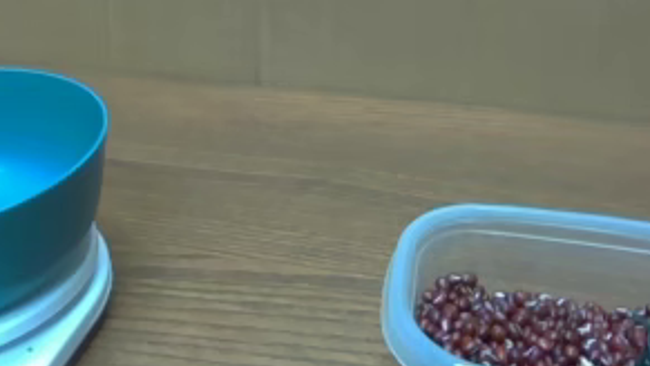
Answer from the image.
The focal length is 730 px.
Along the camera's viewing axis, point (164,76) is 0.666 m out.
The z-distance from the camera to point (452,52) is 0.604 m.
Relative to the camera, point (117,284) sits at a depth of 0.406 m.
Point (490,353) has a depth from the camera of 0.298 m.
When point (170,146) and point (479,331) are compared by camera distance, the farther is point (170,146).
Seen from the camera, point (175,204) lies at a depth of 0.478 m.
A straight line from point (479,331) to point (490,353) would be 0.016 m long.
